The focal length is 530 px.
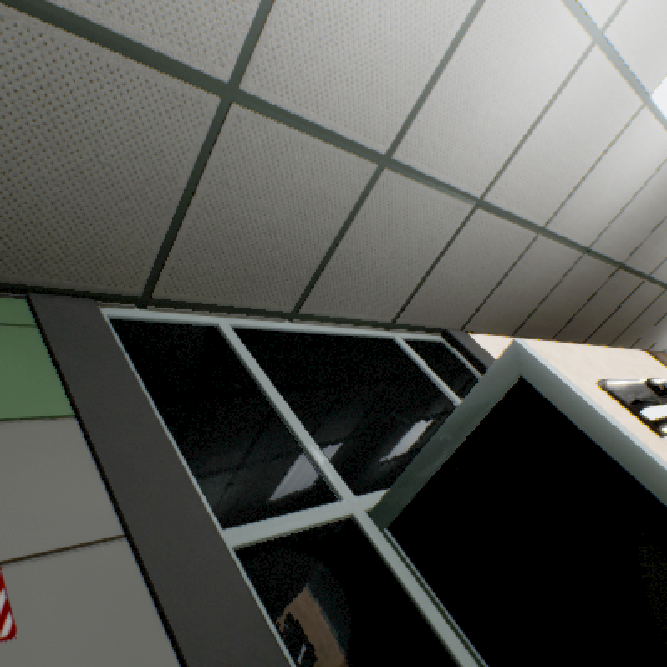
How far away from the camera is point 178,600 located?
139cm

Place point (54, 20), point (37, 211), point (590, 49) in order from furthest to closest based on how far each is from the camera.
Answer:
point (590, 49), point (37, 211), point (54, 20)

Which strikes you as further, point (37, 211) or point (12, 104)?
point (37, 211)

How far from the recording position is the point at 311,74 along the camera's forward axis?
7.52ft

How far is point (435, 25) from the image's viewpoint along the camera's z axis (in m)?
2.52

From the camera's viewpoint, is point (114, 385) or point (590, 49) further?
point (590, 49)

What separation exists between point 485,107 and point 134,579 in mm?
2848

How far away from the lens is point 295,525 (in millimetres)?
1916

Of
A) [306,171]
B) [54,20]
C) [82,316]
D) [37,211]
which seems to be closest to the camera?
[54,20]

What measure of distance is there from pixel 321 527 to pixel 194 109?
168 cm

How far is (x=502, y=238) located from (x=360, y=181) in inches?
64.9

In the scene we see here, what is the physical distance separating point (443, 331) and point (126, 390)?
10.3 feet

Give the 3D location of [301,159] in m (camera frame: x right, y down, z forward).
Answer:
(-0.16, -0.79, 2.54)

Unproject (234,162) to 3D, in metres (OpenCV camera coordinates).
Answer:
(-0.44, -0.72, 2.33)

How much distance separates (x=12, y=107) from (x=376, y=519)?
6.59 feet

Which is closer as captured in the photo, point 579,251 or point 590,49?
point 590,49

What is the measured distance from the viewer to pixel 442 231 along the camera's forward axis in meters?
3.60

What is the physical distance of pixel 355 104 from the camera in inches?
99.4

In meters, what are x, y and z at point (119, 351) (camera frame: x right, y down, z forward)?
(-0.89, 0.08, 2.13)

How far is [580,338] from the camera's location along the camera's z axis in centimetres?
684

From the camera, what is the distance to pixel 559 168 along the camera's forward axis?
392 centimetres

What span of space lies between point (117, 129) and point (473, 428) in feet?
5.47

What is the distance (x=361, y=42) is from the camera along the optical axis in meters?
2.34
